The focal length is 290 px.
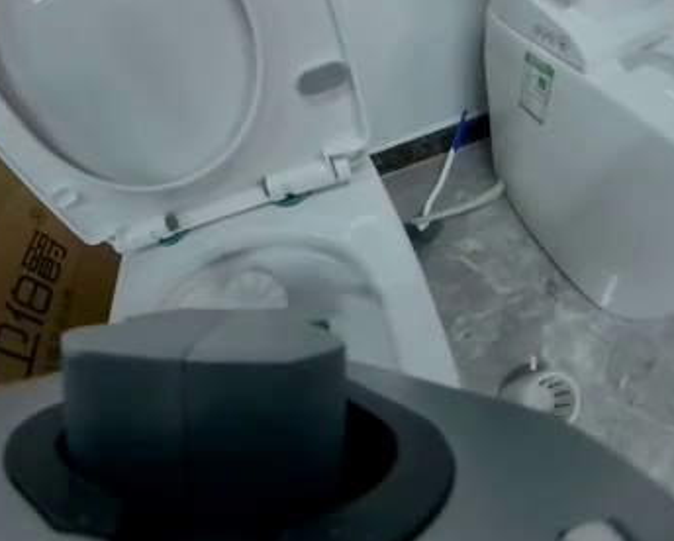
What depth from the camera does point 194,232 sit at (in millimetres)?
328

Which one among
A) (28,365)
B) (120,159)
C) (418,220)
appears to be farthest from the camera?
(418,220)

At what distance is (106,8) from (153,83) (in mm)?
74

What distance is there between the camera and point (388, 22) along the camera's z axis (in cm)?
45.5

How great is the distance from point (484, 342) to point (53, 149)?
0.731m

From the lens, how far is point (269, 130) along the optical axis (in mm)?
235

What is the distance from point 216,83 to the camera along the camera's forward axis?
0.196m

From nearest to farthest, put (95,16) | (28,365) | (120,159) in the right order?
(95,16)
(120,159)
(28,365)

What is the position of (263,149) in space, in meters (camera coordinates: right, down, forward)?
(-0.064, -0.111, 0.253)

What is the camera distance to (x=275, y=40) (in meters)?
0.171

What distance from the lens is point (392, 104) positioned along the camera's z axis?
0.618 m

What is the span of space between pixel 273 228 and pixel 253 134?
0.112m

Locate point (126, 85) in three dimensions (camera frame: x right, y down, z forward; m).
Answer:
(-0.168, -0.155, 0.171)

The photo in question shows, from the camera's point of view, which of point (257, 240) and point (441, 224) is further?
point (441, 224)

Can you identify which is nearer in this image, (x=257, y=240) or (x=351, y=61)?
(x=351, y=61)

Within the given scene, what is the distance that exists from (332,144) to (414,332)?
17.6 cm

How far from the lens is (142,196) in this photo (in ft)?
0.855

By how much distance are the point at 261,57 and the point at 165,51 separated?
8.1 centimetres

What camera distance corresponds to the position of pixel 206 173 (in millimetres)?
244

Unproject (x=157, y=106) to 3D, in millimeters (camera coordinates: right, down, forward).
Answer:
(-149, -142, 196)

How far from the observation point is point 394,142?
0.709 metres

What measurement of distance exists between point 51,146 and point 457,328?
70.2 centimetres

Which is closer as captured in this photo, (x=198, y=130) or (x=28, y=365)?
(x=198, y=130)
